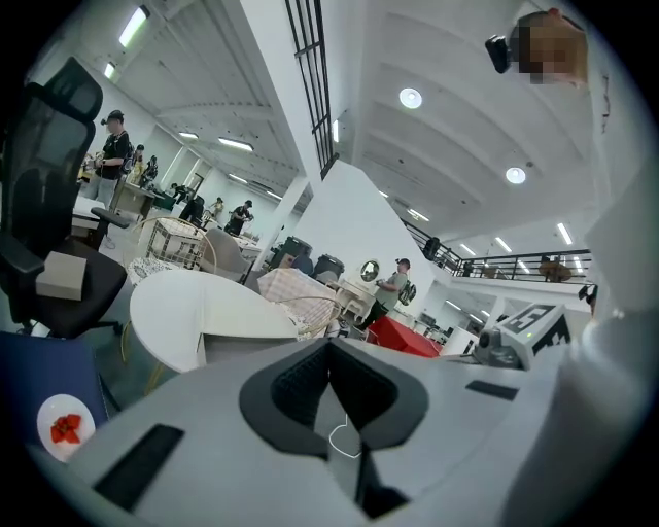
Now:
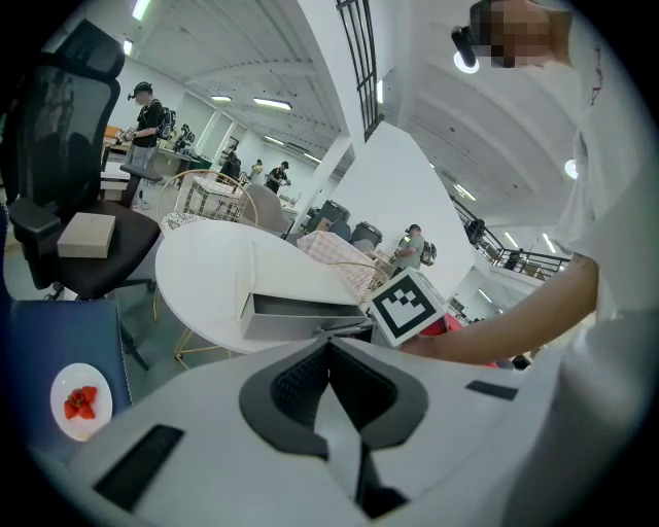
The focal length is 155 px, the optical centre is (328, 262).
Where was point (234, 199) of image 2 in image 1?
[196, 240]
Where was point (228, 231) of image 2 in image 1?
[188, 277]
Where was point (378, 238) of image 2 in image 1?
[340, 268]
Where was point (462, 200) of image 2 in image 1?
[416, 222]
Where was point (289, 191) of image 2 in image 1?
[253, 228]
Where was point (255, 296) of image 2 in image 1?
[206, 335]
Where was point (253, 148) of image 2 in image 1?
[217, 186]
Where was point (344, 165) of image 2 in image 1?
[304, 201]
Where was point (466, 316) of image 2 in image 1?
[440, 327]
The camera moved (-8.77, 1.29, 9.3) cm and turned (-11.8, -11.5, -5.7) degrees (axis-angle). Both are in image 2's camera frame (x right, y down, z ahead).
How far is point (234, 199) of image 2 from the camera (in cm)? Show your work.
Same point in image 1: (196, 240)
Lens distortion: too large to triangulate
Depth: about 155.2 cm
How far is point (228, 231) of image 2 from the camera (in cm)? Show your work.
Same point in image 1: (188, 277)
Lens distortion: too large to triangulate
Depth: about 43.6 cm
